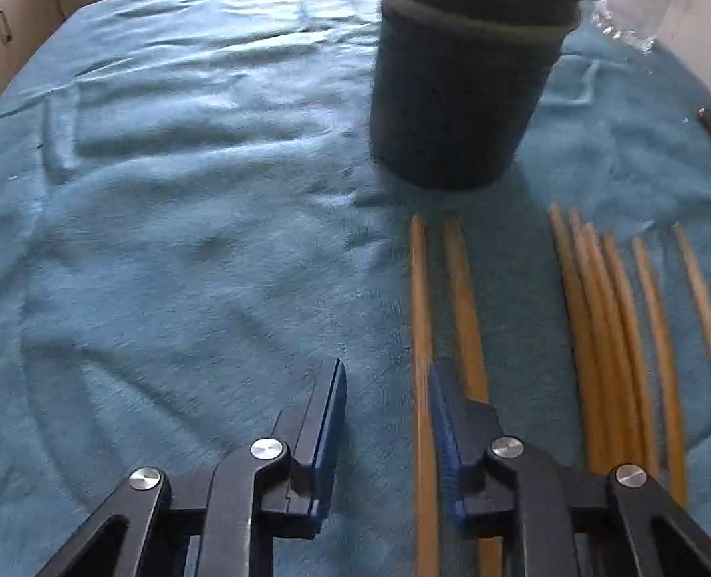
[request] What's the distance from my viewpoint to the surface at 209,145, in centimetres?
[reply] Roughly 19.0 centimetres
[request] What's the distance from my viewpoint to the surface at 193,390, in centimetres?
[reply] Roughly 13.2 centimetres
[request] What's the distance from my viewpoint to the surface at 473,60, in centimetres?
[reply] Roughly 12.0 centimetres
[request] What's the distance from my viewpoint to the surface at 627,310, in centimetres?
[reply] Roughly 14.5 centimetres
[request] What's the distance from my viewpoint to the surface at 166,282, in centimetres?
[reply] Roughly 15.2 centimetres
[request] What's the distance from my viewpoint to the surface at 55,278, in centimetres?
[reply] Roughly 15.0 centimetres
